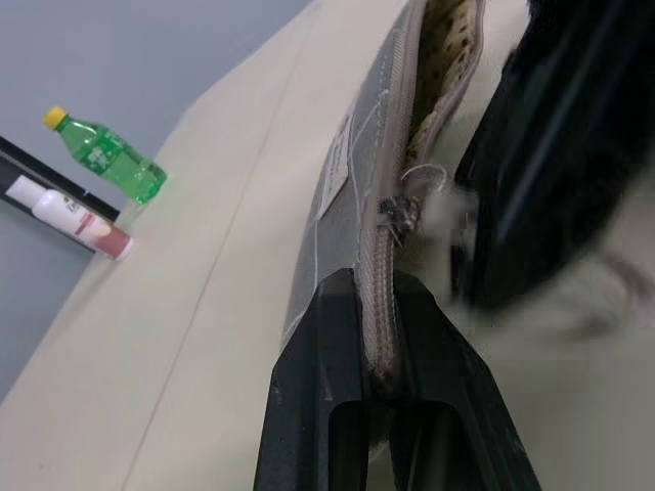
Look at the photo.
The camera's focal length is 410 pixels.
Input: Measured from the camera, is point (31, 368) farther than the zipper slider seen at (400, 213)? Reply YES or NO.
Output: YES
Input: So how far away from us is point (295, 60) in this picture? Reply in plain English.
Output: Its depth is about 0.486 meters.
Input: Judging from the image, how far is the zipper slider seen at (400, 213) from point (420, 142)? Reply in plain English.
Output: They're about 0.035 meters apart.
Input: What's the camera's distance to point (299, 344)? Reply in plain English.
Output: The camera is 0.067 meters from point (299, 344).
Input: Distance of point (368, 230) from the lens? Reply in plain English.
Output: Roughly 0.076 meters from the viewpoint.
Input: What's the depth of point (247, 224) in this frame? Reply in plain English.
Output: About 0.310 meters from the camera.
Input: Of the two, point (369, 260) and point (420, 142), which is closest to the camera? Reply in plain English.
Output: Point (369, 260) is in front.
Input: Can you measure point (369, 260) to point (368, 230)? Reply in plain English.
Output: About 0.006 meters, straight-line.
